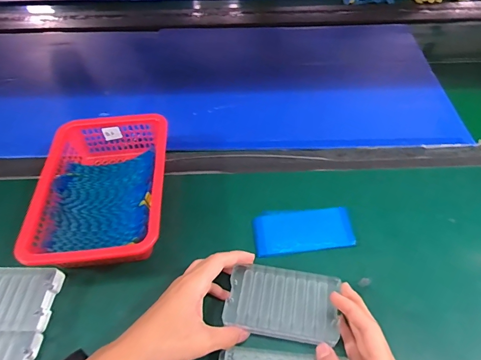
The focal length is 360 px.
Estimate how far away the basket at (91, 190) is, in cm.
48.0
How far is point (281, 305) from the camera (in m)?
0.390
